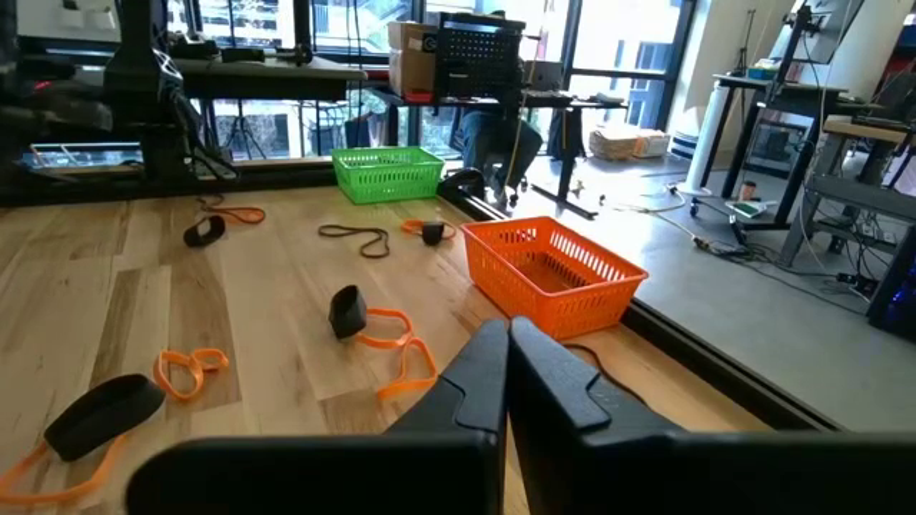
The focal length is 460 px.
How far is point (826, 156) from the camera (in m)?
2.65
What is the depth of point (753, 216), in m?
3.16
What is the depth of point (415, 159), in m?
0.76
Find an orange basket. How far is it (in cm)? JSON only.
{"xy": [551, 272], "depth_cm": 49.6}
